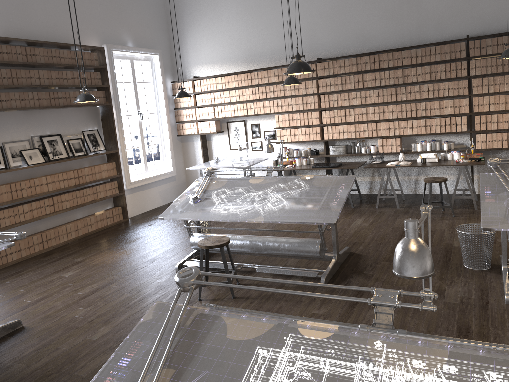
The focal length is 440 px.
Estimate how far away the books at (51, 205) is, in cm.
661.5
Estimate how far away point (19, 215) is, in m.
6.093
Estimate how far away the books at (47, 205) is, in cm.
655.2
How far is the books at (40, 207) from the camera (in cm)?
642.7
